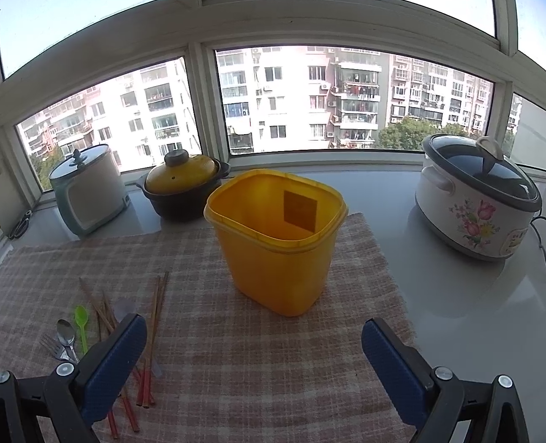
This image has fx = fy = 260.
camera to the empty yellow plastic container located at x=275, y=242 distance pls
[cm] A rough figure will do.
22 cm
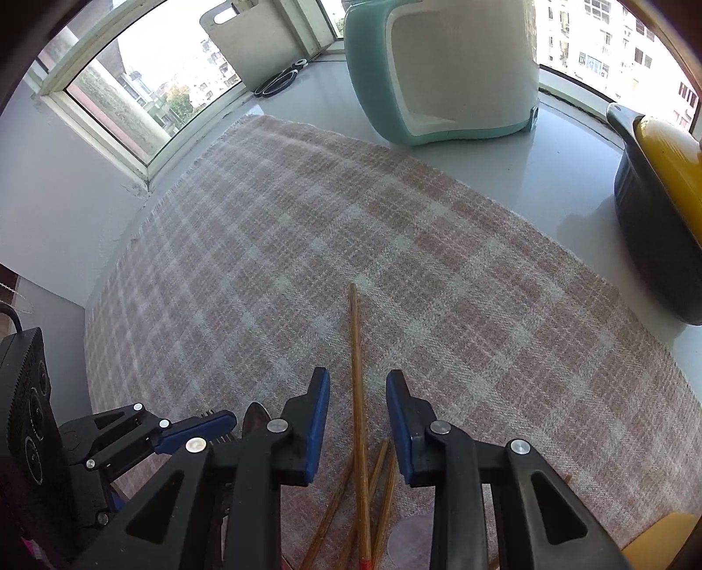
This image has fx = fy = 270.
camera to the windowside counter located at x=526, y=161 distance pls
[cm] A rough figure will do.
17 cm
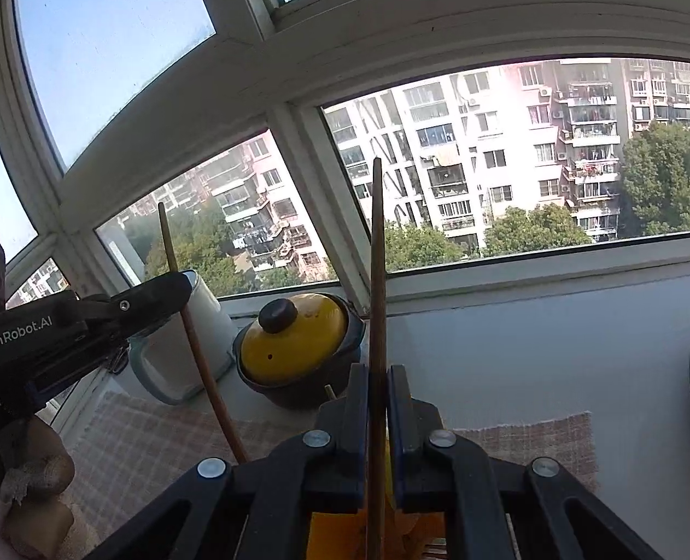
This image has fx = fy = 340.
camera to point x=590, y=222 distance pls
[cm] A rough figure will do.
38 cm
